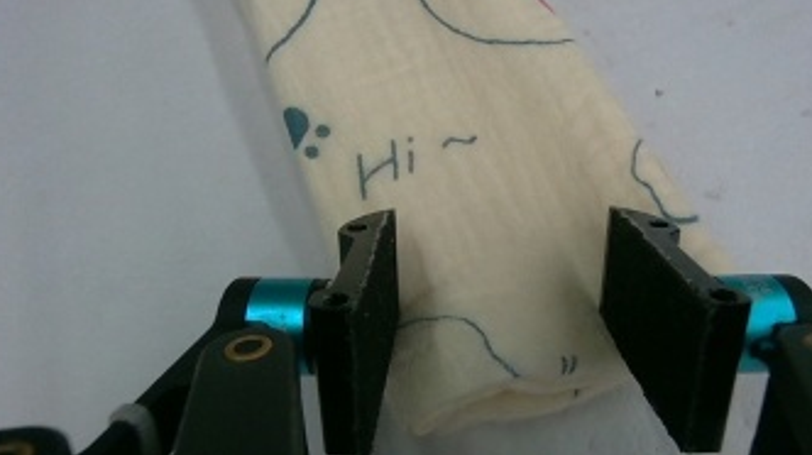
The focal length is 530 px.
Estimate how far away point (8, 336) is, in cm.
11.3
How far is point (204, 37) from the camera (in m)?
0.152
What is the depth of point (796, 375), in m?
0.060
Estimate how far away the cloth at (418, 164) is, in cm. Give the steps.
True span: about 6.8 cm
Edges: (317, 205), (605, 89)
Span in pixels = sqrt((605 - 317)^2 + (205 - 89)^2) = 310 px
Distance = focal length * true span / span in pixels = 530 * 6.8 / 310 = 11.6 cm
